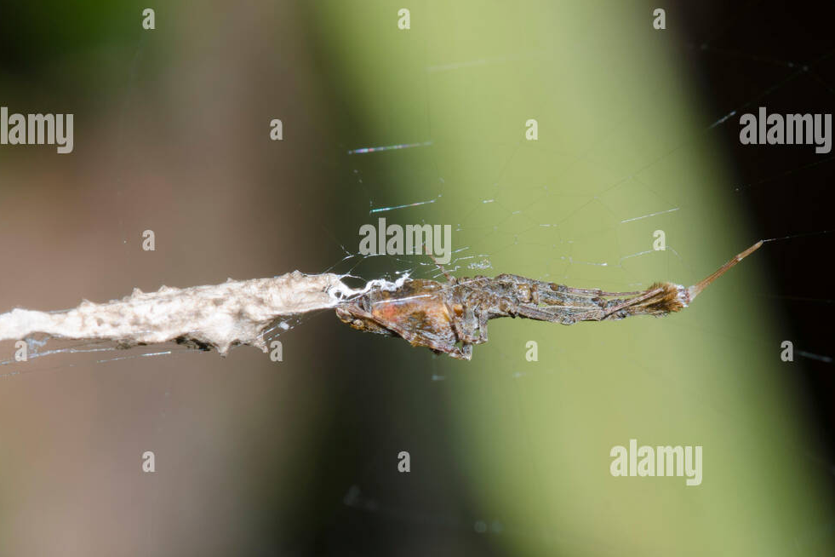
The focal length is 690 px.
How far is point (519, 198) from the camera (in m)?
0.030
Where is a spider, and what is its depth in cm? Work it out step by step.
Location: (505, 298)
Endpoints: (342, 318), (757, 249)
Size in pixels = sqrt((757 - 342)^2 + (318 - 249)^2) = 421 px
Real size: about 1.3 cm
Depth = focal length * real size / size in pixels = 690 * 1.3 / 421 = 2.1 cm
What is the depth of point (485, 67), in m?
0.030
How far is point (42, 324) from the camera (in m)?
0.020
